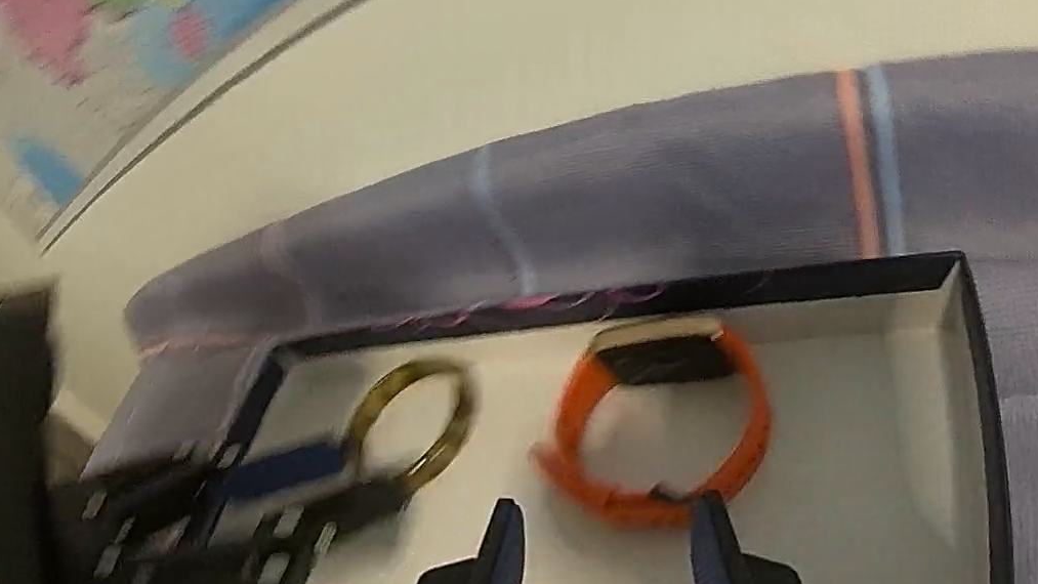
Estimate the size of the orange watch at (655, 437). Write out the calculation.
Real size ≈ 6.5 cm
Endpoints: (613, 523), (715, 318)
Apparent size = √((715 − 613)² + (523 − 318)²) = 229 px
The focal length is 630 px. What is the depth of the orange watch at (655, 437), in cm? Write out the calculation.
Depth = focal length × real size / apparent size = 630 × 6.5 / 229 = 17.9 cm
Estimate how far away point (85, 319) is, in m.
0.657
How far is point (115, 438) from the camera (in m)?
0.390
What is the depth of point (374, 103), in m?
0.274
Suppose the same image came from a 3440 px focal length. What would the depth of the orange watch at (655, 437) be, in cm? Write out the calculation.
Depth = focal length × real size / apparent size = 3440 × 6.5 / 229 = 97.6 cm
